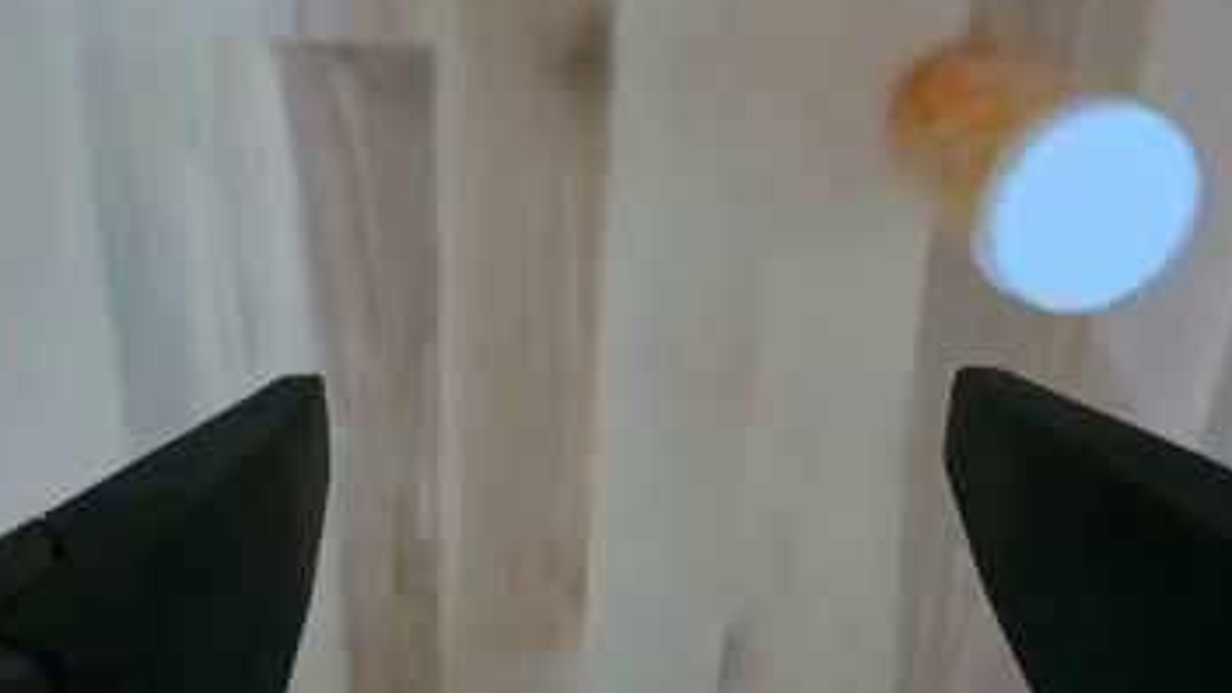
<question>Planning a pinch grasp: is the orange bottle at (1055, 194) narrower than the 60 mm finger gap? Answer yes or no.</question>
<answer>yes</answer>
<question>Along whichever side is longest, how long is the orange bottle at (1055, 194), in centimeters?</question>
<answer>7.6 cm</answer>
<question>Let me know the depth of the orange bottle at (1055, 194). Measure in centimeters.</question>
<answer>21.8 cm</answer>
